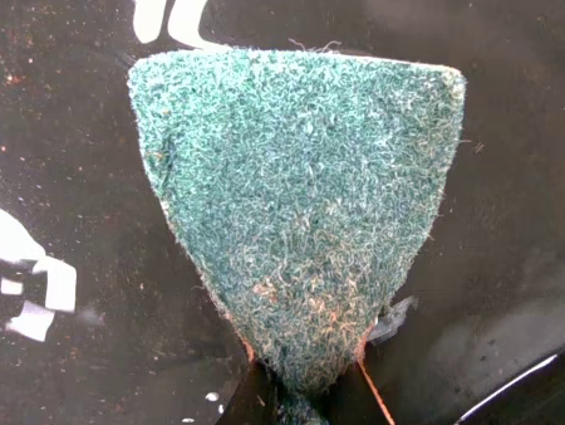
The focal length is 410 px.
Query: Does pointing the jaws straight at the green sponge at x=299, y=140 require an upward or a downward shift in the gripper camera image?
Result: up
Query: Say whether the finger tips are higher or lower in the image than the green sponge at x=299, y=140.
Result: lower
